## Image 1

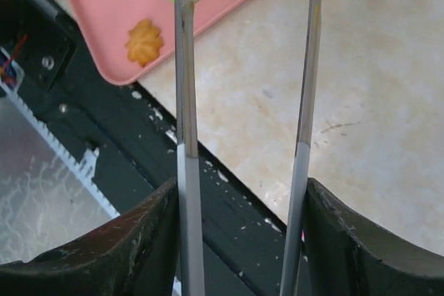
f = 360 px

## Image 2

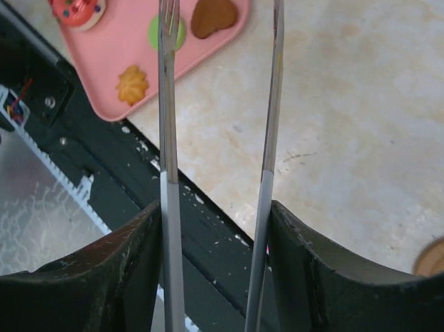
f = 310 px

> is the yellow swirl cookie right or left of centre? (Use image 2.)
left
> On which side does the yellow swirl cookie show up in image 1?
left
